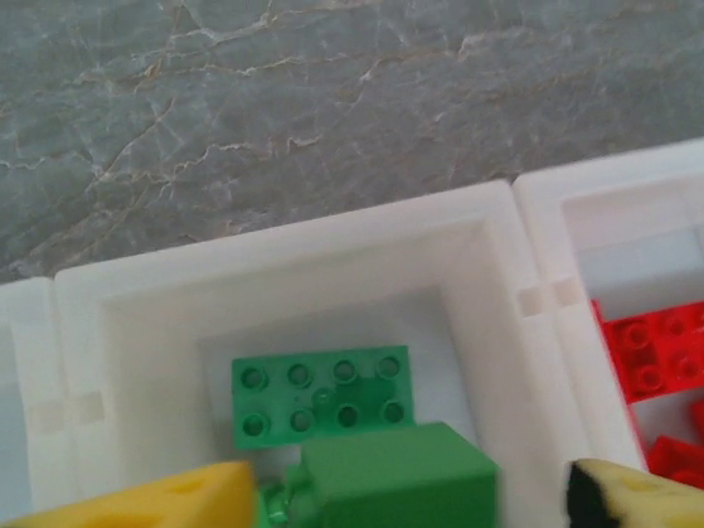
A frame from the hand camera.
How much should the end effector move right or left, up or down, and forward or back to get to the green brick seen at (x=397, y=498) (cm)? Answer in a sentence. The fingertips will meet the green brick seen at (x=397, y=498) after a gripper-frame move of 0.1 cm to the left, 0.1 cm down and 0.2 cm back.
